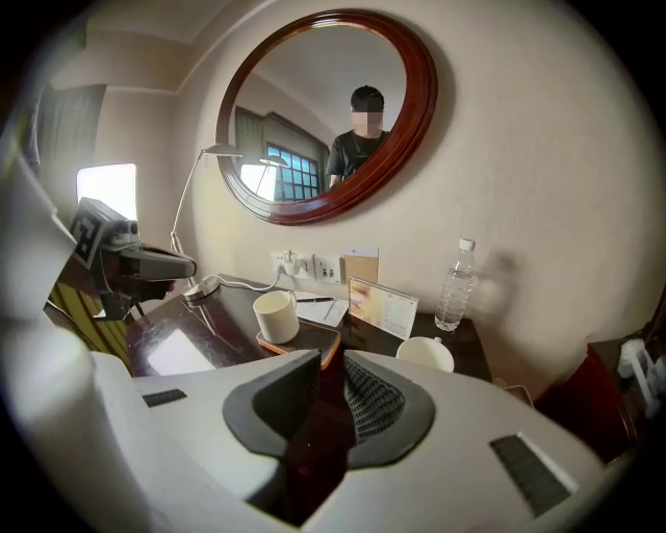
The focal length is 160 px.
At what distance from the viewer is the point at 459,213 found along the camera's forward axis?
0.945 ft

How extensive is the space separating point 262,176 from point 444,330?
69.7 cm

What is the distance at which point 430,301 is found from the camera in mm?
382

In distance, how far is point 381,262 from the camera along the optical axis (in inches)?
16.04

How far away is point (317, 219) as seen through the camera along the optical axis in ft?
1.349

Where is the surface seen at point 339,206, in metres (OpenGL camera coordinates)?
(0.010, 0.155, -0.374)

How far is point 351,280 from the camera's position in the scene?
0.384 metres

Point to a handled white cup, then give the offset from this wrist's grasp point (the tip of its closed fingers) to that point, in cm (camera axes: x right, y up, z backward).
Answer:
(424, 354), offset (14.9, -8.4, -10.7)

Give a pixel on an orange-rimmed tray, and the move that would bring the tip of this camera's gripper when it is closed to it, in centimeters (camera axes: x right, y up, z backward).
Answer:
(315, 343), offset (-3.5, -10.5, -20.9)

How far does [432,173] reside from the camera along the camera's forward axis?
283mm

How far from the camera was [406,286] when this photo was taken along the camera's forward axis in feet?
1.313

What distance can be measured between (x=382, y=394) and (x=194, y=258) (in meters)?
1.364

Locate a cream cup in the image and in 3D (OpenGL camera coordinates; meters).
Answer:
[275, 315], at (-0.116, -0.091, -0.285)

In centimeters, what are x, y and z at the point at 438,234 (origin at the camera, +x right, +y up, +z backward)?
(24.0, 8.0, -32.3)

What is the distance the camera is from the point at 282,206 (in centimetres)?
44.4

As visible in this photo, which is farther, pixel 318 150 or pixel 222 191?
pixel 222 191

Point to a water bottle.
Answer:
(455, 286)

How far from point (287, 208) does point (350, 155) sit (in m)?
0.229

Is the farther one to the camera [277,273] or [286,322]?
[277,273]

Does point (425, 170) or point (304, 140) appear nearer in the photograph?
point (425, 170)

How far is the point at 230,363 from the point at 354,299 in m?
0.333
